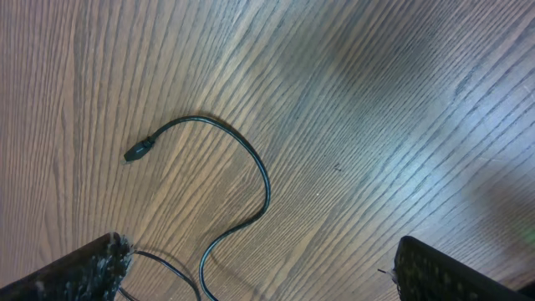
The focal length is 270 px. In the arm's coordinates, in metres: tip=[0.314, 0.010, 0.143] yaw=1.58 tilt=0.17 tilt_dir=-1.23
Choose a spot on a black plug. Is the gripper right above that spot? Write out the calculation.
Black plug: at (142, 147)
Spot straight below the gripper: (295, 106)
Offset right in the picture ≈ -0.153 m
Offset up in the picture ≈ -0.053 m
Picture right, in the arm's axes = (cos(yaw), sin(yaw)) = (cos(1.58), sin(1.58)) = (-0.009, 1.000)
Picture up, in the arm's axes = (-sin(yaw), cos(yaw)) = (-1.000, -0.009)
Move = offset right × picture right + offset up × picture up = -0.153 × (-0.009, 1.000) + (-0.053) × (-1.000, -0.009) = (0.054, -0.153) m
Goal = tip + move = (0.314, 0.010) + (0.054, -0.153) = (0.368, -0.143) m
Distance to move = √(0.054² + (-0.153)²) = 0.162 m
Lined up (within 0.02 m)? 0.162 ≥ 0.02, so no
